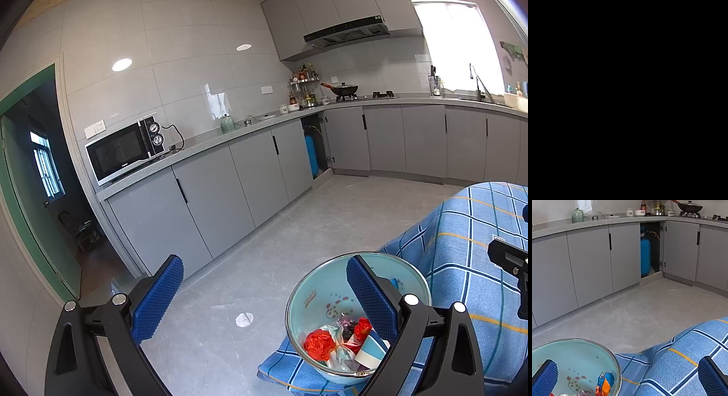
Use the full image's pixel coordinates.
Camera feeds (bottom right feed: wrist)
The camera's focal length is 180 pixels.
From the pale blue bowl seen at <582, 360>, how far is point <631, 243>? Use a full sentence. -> The distance of the pale blue bowl seen at <582, 360> from point <631, 243> is about 1.48 metres.
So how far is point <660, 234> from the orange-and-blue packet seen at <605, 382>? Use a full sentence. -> The distance of point <660, 234> from the orange-and-blue packet seen at <605, 382> is about 2.04 metres.
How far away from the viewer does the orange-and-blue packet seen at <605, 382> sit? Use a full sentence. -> From the viewpoint of this photo, the orange-and-blue packet seen at <605, 382> is 0.32 metres away.
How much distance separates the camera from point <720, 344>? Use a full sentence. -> Measured from the camera, point <720, 344> is 0.31 metres away.
